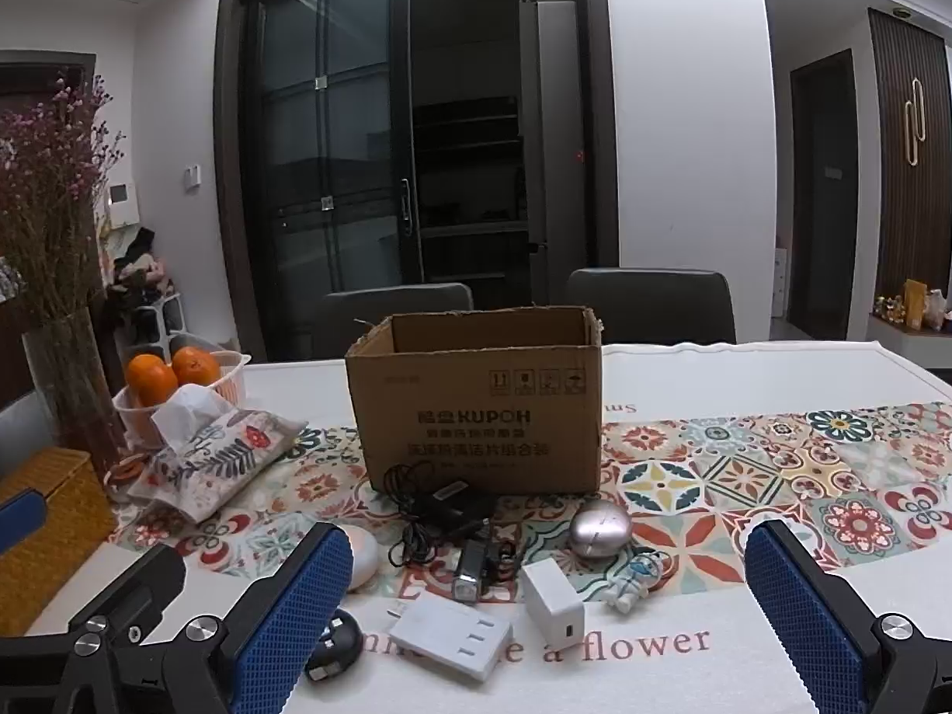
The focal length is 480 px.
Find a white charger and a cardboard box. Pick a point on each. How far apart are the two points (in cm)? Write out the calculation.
White charger: pixel (554, 605), depth ≈ 27.8 cm
Cardboard box: pixel (493, 395), depth ≈ 40.9 cm
Gap in the image plane ≈ 13.9 cm
Depth gap = 40.9 − 27.8 = 13.1 cm
Distance = √(gap in the image plane² + depth gap²) = √(13.9² + 13.1²) = 19.1 cm
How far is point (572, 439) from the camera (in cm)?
42.5
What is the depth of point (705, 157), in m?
1.452
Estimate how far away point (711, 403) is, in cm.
63.3
